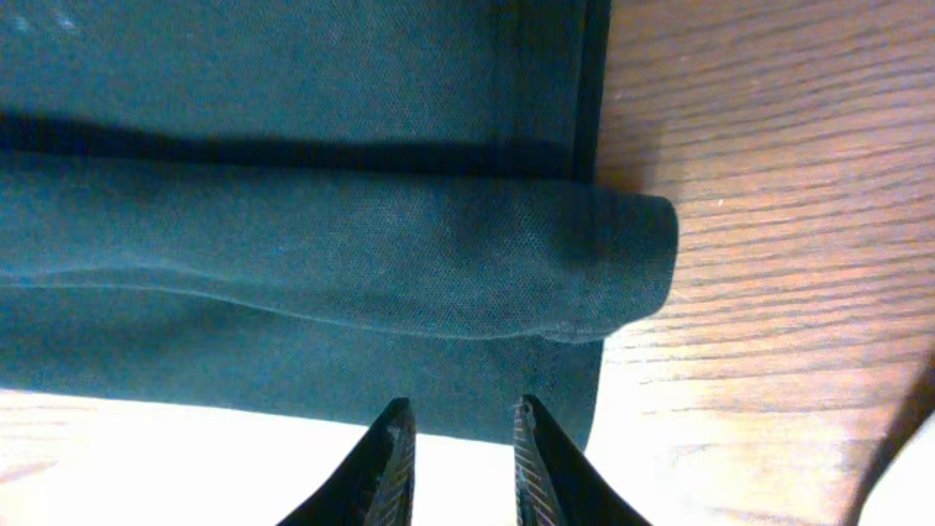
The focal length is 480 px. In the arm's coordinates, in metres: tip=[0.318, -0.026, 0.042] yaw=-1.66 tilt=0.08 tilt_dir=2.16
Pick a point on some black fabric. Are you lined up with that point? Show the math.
Black fabric: at (371, 269)
Going straight down, the gripper lands at: (471, 334)
Error right in the image ≈ -0.025 m
Error up in the image ≈ 0.019 m
Image right, in the arm's axes = (cos(yaw), sin(yaw)) = (cos(-1.66), sin(-1.66)) = (-0.089, -0.996)
Image up, in the arm's axes = (-sin(yaw), cos(yaw)) = (0.996, -0.089)
Move = error right * image right + error up * image up = -0.025 * (-0.089, -0.996) + 0.019 * (0.996, -0.089) = (0.021, 0.023) m
Target = tip + move = (0.318, -0.026) + (0.021, 0.023) = (0.339, -0.003) m
Distance to move = sqrt(0.021^2 + 0.023^2) = 0.031 m
Lined up (within 0.02 m)? 0.031 >= 0.02, so no
